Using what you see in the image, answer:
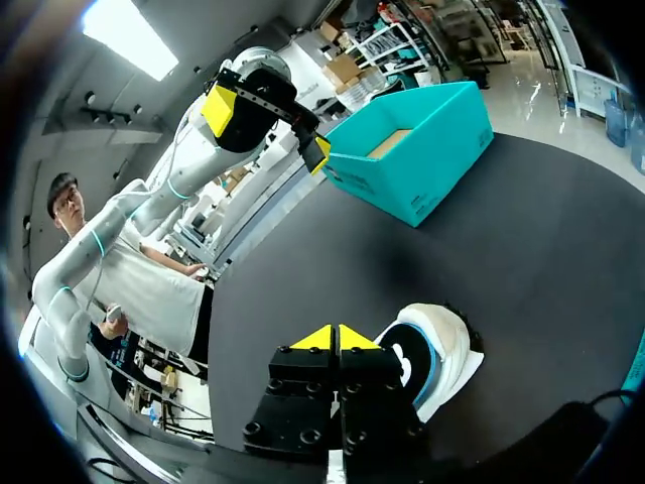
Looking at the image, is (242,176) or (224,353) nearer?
(224,353)

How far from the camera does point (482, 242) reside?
0.243 metres

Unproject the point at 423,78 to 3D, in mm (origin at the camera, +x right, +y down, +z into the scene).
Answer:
(1280, -2503, 2165)

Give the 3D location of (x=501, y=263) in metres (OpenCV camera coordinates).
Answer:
(0.209, 0.019, 0.209)

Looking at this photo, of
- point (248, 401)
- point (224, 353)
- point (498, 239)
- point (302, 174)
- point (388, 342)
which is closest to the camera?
point (388, 342)

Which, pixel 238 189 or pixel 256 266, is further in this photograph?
pixel 238 189

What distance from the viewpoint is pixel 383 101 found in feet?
1.711

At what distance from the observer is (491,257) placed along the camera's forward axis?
224 millimetres

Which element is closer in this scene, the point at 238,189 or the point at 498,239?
the point at 498,239

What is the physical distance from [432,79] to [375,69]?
2.862 feet

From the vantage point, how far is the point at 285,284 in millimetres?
482

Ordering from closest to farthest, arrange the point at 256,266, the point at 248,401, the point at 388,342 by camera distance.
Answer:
the point at 388,342
the point at 248,401
the point at 256,266

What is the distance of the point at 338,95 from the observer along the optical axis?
7.012 feet

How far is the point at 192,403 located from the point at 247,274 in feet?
8.689

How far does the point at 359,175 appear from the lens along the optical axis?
0.362m

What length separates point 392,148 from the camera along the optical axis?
253mm

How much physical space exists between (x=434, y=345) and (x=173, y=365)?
259.8 cm

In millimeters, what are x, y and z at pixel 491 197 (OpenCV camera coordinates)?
(248, -82, 267)

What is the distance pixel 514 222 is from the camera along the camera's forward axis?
8.67 inches

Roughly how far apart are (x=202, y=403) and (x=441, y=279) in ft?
9.121

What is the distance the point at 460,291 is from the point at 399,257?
0.386 feet

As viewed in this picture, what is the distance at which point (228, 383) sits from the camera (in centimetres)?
39.0

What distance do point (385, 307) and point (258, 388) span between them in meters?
0.296
